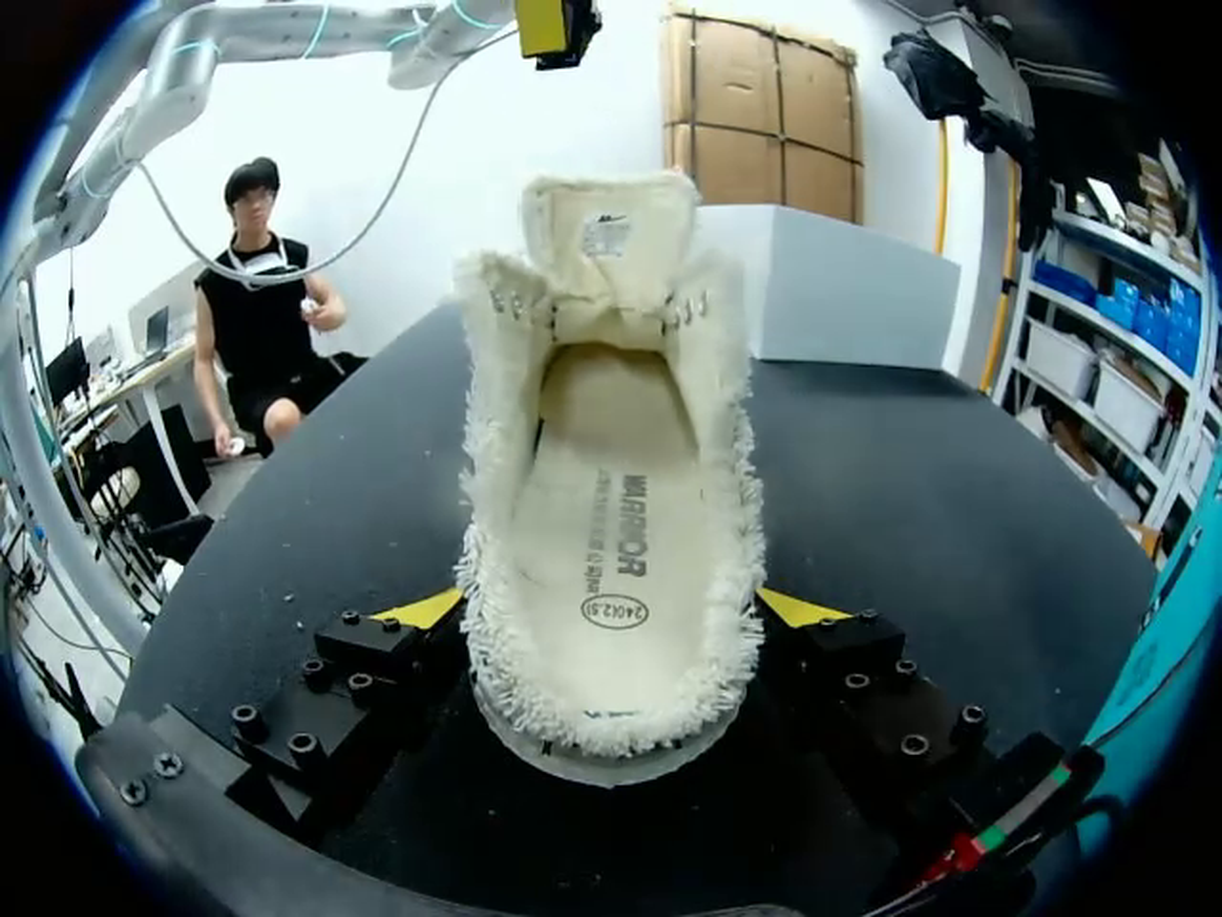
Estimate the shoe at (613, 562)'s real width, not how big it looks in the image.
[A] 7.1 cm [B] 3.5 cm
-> A
